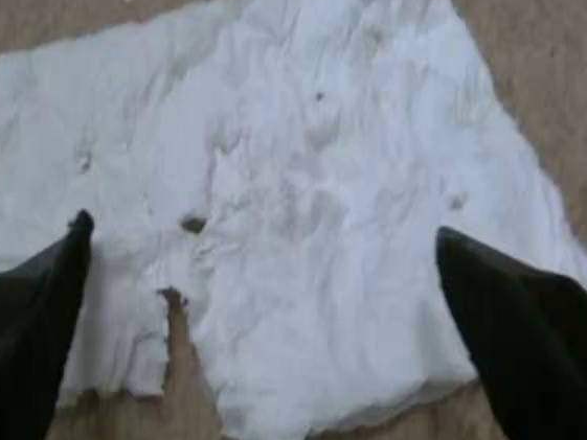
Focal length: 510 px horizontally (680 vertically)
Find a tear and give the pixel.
(175, 328)

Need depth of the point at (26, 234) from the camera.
0.142 m

